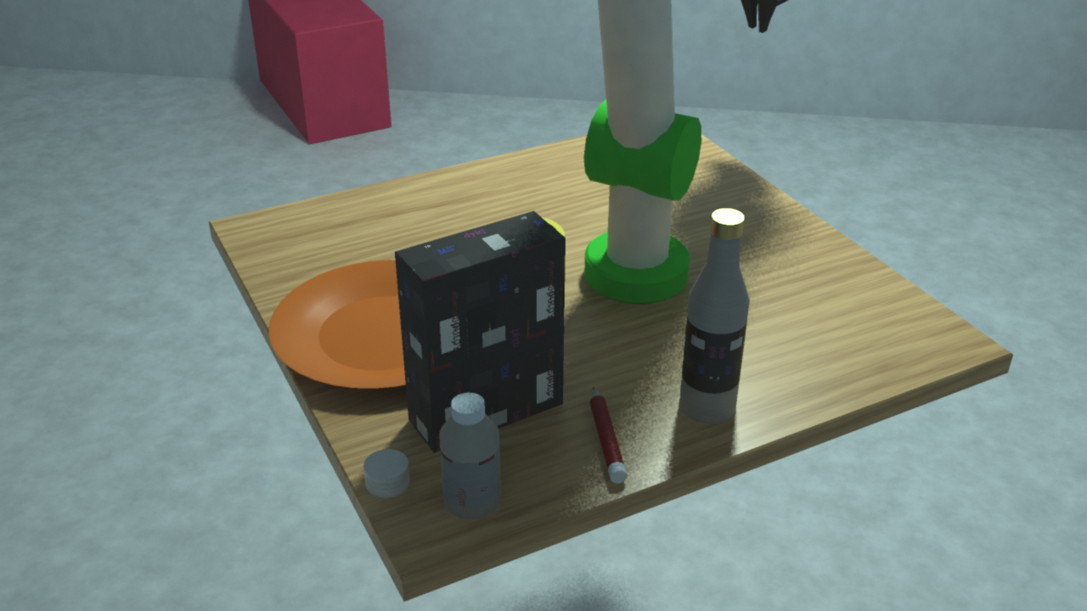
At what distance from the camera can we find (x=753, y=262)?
1.447 meters

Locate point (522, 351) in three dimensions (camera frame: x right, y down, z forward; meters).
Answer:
(-0.021, 0.046, 1.142)

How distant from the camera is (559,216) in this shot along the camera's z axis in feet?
5.056

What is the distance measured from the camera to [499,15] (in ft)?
12.185

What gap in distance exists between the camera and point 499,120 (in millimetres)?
3716

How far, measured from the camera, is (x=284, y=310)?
4.341ft

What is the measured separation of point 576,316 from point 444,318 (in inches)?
12.23

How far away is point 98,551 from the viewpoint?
2158mm

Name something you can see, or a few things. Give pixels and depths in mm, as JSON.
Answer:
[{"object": "box", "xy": [483, 322], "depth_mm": 1095}, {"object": "bottle", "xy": [716, 326], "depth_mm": 1119}]

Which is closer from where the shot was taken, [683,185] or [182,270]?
[683,185]

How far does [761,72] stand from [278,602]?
7.881 feet

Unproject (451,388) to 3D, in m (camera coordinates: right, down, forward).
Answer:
(-0.090, 0.081, 1.116)

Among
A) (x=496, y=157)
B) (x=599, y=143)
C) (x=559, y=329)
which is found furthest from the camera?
(x=496, y=157)

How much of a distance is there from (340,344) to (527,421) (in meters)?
0.249

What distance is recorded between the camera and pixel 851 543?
217.9 cm

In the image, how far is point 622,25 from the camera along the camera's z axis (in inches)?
45.63

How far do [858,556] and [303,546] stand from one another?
105.1 cm

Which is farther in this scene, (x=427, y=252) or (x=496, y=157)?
(x=496, y=157)
